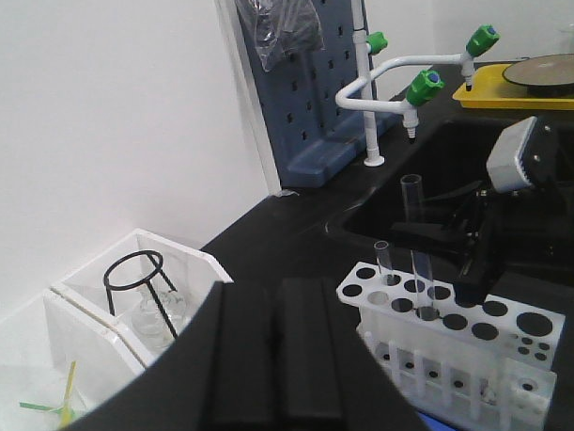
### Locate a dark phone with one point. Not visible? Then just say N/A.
N/A

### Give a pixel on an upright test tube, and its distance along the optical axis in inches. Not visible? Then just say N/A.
column 411, row 191, 17 in

